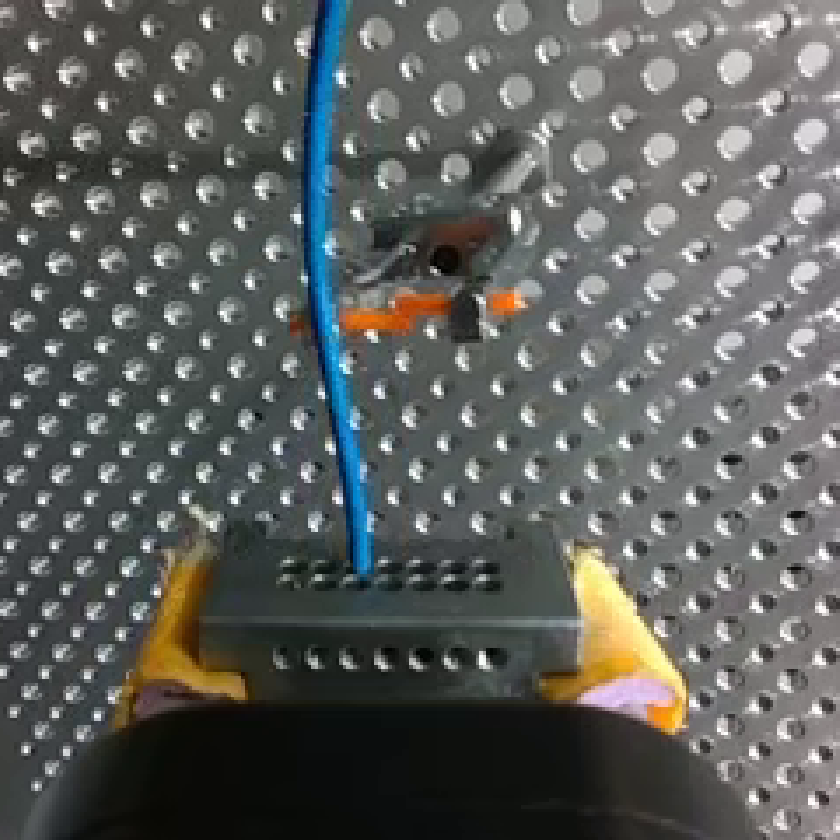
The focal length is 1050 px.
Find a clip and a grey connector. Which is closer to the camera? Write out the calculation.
Clip: at (439, 246), depth ≈ 20.7 cm
Grey connector: at (386, 596), depth ≈ 11.5 cm
Compare the depths: 11.5 < 20.7
Answer: grey connector
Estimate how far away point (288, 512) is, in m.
0.382
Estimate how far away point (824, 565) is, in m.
0.341
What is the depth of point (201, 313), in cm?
35.9
